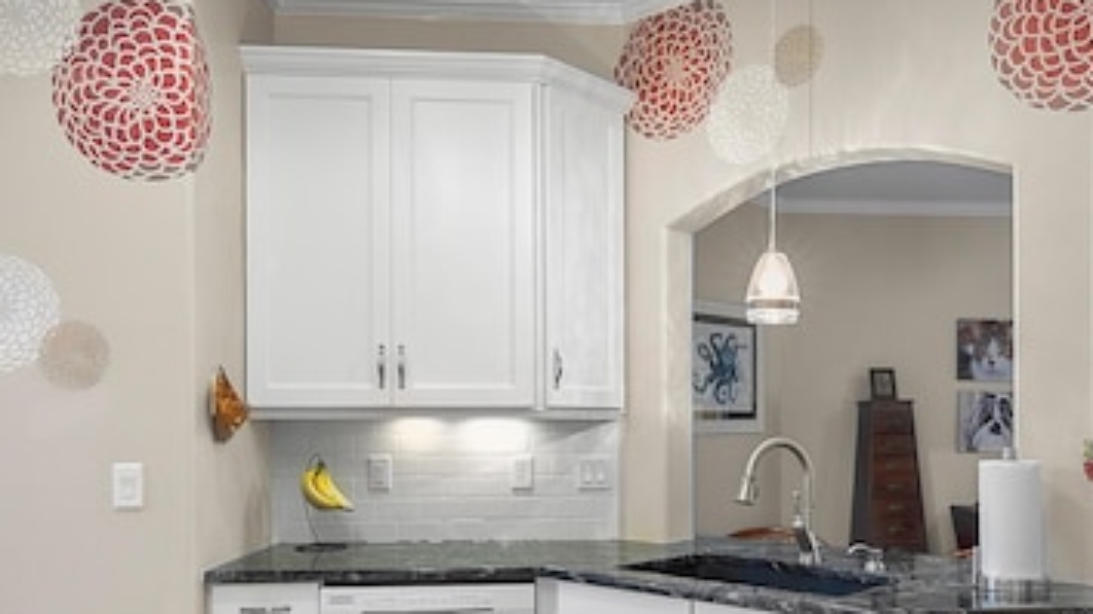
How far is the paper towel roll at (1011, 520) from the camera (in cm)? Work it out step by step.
Edges: (1011, 458), (1011, 583)
True span ≈ 30.8 cm
Span in pixels = 583 − 458 = 125 px
Focal length ≈ 1000 px
Distance = focal length × true span / span in pixels = 1000 × 30.8 / 125 = 246.4 cm
